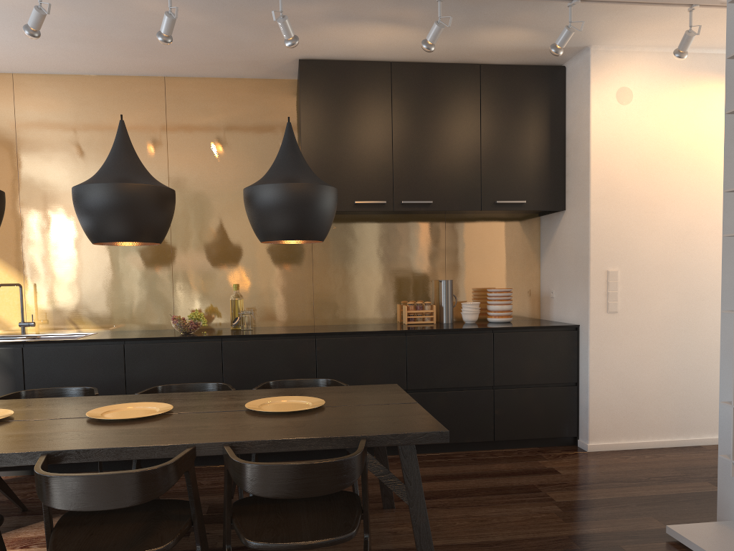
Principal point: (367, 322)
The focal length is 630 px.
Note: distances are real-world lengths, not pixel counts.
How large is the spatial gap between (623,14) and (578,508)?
2884 millimetres

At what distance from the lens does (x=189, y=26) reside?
3842 mm

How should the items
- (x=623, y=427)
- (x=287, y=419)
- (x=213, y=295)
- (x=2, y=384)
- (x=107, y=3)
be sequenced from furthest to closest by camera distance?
(x=213, y=295), (x=623, y=427), (x=2, y=384), (x=107, y=3), (x=287, y=419)

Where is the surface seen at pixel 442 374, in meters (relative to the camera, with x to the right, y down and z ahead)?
(0.53, 0.36, 4.45)

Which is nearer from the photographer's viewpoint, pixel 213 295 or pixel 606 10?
pixel 606 10

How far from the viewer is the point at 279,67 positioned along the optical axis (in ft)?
15.1

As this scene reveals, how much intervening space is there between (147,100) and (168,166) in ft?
1.66

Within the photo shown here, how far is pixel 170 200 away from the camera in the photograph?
2654 mm

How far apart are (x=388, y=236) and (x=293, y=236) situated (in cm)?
248

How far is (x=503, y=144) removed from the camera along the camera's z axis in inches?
183

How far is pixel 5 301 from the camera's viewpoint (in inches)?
185

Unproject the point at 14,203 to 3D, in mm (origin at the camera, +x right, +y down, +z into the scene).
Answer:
(-2599, -883, 4676)

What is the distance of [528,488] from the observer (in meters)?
3.73

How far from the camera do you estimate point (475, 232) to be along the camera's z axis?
514 centimetres

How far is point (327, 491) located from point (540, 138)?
354cm

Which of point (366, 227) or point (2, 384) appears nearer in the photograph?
point (2, 384)

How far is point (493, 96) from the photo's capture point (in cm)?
461

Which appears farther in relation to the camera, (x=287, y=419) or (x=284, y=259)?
(x=284, y=259)

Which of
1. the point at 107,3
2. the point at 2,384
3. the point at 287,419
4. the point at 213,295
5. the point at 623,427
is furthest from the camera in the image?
the point at 213,295

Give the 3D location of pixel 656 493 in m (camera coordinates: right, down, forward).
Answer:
(1.64, 0.97, 3.59)

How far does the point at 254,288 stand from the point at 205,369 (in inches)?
36.7

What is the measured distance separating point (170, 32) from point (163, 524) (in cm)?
251

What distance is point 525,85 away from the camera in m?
4.63
